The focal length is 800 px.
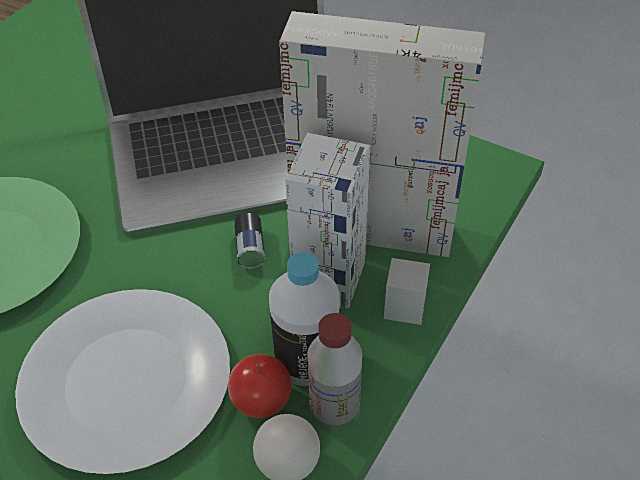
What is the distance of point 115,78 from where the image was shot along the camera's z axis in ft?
3.543

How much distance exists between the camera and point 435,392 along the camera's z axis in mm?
1799

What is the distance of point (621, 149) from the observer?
2.312 m

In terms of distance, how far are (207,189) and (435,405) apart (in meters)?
0.955

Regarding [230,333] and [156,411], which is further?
[230,333]

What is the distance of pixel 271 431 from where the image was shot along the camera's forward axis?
748 millimetres

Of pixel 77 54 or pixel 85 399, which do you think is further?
pixel 77 54

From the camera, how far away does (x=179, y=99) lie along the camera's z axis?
112.0cm

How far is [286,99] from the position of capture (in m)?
0.831

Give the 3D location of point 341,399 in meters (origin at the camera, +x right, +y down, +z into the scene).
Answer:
(0.021, 0.153, 0.766)

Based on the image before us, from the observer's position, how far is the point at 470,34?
780mm

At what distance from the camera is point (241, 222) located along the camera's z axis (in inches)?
37.91

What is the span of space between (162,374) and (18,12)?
76.9 cm

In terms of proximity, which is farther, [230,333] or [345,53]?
[230,333]

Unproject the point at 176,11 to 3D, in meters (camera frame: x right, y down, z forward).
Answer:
(-0.188, -0.299, 1.046)

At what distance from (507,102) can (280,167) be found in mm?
1573

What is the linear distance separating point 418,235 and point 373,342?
0.145 m
